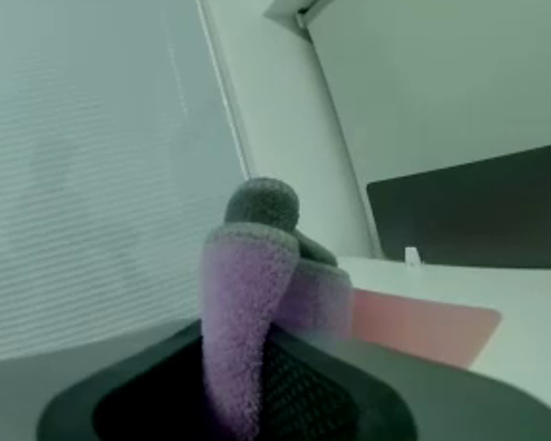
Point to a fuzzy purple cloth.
(235, 348)
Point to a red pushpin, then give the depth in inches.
No red pushpin visible
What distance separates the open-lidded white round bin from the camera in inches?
Open-lidded white round bin not found
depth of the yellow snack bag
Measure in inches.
Not in frame
